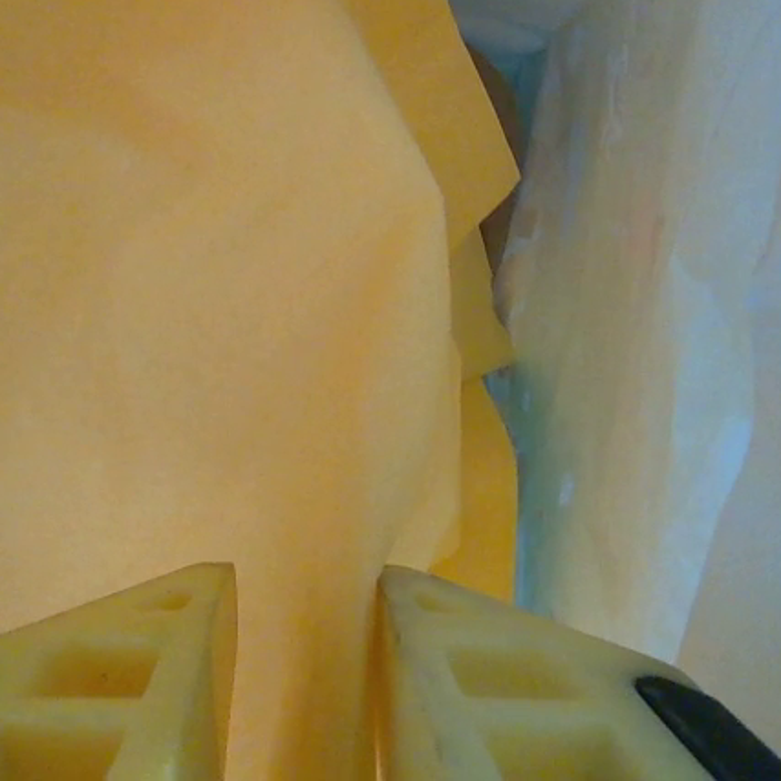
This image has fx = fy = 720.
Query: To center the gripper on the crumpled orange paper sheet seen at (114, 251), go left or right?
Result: left
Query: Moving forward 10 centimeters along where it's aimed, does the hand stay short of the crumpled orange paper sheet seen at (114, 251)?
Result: Nope.
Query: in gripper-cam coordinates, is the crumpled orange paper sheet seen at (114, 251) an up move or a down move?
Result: up
